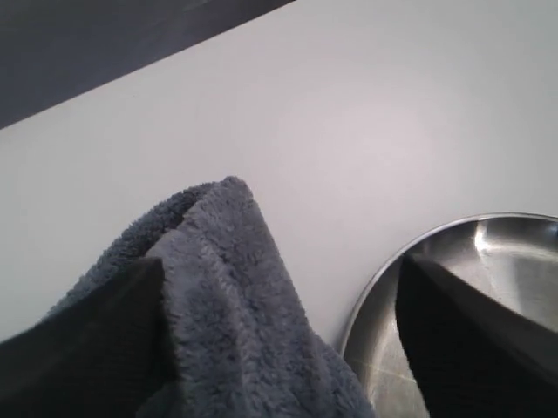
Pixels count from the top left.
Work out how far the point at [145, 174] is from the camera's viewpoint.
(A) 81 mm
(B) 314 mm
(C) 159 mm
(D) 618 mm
B

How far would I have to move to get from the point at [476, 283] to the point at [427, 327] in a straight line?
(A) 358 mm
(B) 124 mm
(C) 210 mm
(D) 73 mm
C

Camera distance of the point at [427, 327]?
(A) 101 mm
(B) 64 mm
A

